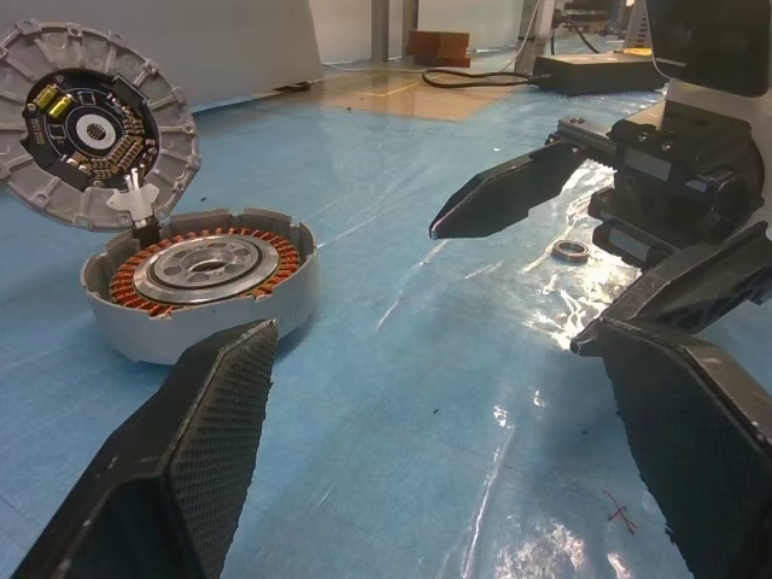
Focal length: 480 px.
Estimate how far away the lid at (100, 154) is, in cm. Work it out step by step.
Actual size ≈ 8.3 cm
Edge pixels: (100, 33), (100, 229)
Apparent size = 229 − 33 = 196 px
Distance = focal length × actual size ÷ apparent size = 480 × 8.3 ÷ 196 = 20.3 cm
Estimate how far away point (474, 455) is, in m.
0.160
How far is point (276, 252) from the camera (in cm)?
21.0
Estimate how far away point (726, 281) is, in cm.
15.0
